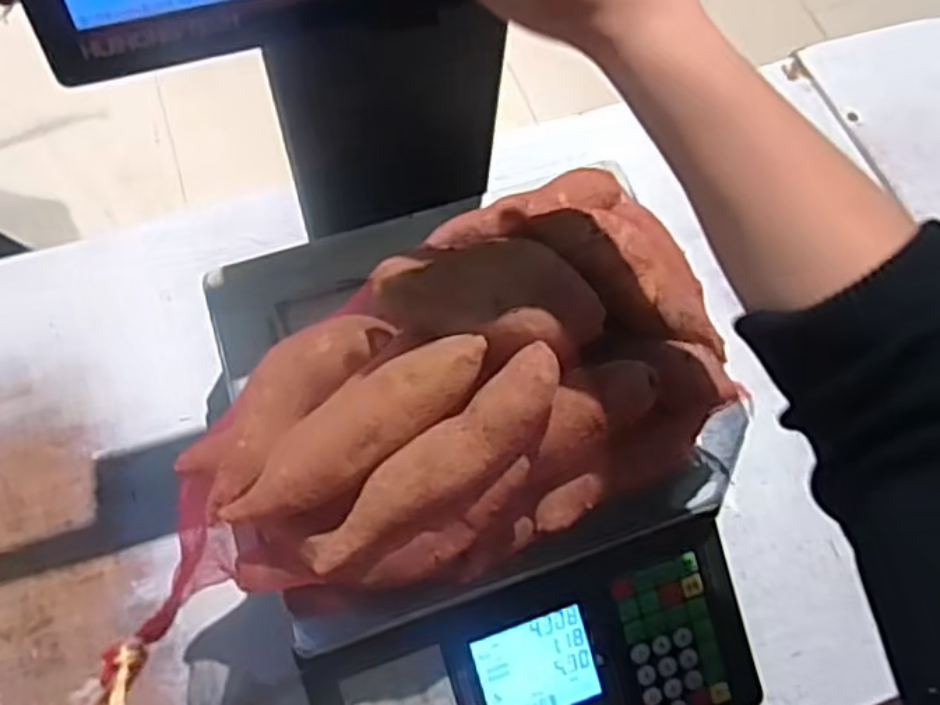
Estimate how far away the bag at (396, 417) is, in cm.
50.6
